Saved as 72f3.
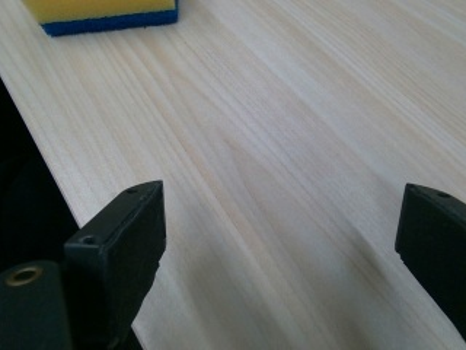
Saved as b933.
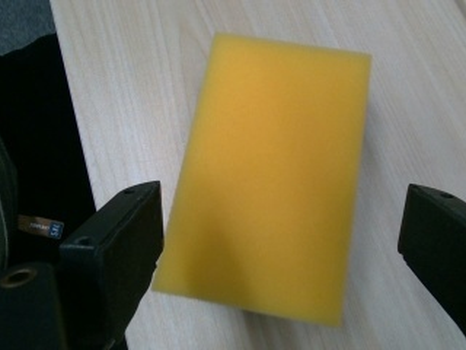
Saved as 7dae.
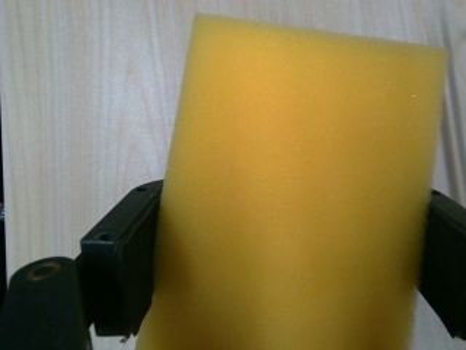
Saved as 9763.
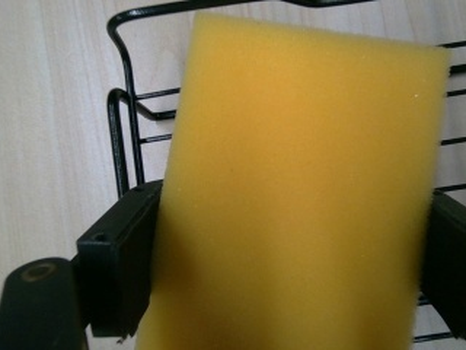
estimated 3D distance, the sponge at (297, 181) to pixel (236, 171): 0.6 in.
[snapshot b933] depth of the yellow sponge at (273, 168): 4.9 in.
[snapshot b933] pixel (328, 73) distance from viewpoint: 5.1 in.
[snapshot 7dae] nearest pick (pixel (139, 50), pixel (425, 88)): Pixel (425, 88).
